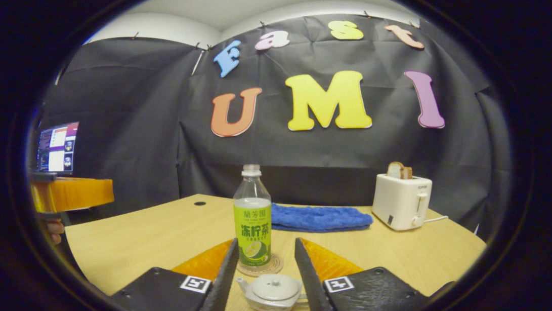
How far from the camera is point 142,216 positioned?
430mm

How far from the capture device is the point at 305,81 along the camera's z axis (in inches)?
28.80

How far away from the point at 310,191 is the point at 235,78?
89.8 cm

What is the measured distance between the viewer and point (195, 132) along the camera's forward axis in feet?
3.122

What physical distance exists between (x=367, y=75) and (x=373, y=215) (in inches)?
27.06

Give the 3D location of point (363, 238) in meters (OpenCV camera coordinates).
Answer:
(0.242, 0.246, 0.341)

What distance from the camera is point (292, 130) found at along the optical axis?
0.724m

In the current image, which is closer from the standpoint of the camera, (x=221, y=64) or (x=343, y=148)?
(x=343, y=148)

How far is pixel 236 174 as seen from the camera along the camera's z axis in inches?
31.87

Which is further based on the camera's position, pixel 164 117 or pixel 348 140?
pixel 164 117

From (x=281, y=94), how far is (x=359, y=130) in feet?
1.399

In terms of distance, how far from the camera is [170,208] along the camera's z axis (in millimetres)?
581

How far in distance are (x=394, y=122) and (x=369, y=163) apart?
0.226 m

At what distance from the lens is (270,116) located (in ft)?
2.571

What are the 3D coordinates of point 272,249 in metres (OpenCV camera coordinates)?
(-0.005, 0.247, 0.322)

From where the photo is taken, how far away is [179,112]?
1046 millimetres

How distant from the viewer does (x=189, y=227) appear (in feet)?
1.340

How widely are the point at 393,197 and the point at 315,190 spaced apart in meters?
0.335

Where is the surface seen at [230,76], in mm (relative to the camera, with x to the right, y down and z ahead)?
(-301, -623, 968)

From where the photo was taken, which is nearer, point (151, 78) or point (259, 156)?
point (259, 156)

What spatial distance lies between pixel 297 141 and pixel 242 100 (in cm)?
44.4

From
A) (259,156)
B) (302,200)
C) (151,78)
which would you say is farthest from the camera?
(151,78)

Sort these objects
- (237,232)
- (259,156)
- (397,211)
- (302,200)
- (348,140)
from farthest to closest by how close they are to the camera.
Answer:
(259,156) > (302,200) > (348,140) > (397,211) > (237,232)
